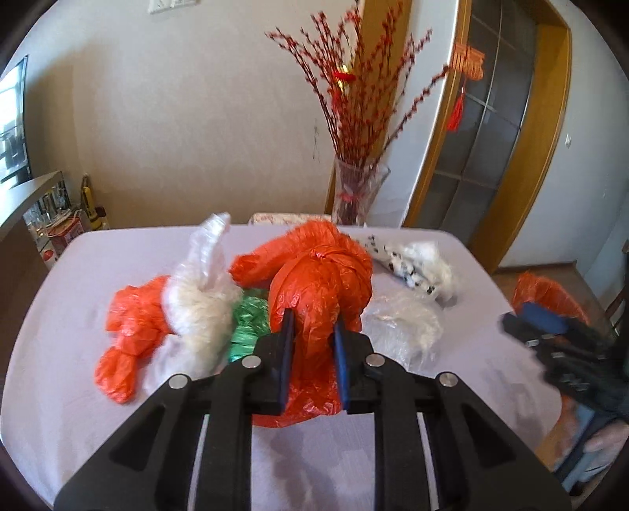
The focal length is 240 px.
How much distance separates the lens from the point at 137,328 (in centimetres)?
14.9

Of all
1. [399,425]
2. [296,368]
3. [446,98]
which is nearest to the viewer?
[399,425]

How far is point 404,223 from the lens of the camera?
1.018 m

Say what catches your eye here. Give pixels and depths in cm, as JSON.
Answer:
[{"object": "knotted orange bag", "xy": [322, 283], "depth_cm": 11.7}]

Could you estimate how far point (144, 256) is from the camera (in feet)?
0.845

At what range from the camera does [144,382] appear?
0.145 meters

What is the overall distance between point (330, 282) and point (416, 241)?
30.1cm

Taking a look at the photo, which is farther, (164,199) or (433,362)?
(164,199)

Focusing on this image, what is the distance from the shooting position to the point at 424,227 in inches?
57.76

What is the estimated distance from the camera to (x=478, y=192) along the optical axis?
1.334 meters

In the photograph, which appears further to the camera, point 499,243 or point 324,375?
point 499,243

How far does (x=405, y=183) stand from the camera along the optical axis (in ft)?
2.948

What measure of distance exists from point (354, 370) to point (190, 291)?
0.507 ft

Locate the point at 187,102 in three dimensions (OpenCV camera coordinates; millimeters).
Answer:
(-398, -492, 575)

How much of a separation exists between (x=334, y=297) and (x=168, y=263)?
0.236 m

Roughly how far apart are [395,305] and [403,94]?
2.500 ft

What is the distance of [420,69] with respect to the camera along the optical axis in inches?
23.05

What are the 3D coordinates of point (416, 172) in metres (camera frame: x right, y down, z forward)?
(0.416, -0.341, 0.870)
